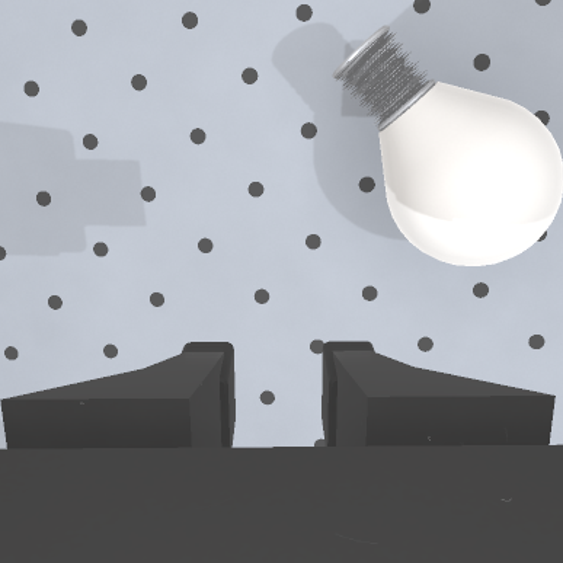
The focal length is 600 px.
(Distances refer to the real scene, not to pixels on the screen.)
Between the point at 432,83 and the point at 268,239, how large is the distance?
91mm

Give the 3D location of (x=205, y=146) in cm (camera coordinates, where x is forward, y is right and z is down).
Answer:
(24.1, -3.1, -5.6)

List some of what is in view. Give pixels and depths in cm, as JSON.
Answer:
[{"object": "bulb", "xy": [456, 160], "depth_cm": 18.2}]

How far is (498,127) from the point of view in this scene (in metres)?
0.181

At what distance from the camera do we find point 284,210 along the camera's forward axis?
0.245m

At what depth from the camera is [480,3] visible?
0.728ft

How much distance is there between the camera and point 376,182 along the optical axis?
0.787ft

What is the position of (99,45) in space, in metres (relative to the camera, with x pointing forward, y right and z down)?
(0.235, -0.073, -0.095)

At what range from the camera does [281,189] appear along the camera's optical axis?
24.3cm

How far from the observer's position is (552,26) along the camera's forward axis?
0.728 feet

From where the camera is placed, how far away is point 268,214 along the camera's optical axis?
246mm

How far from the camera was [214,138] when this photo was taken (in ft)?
0.789
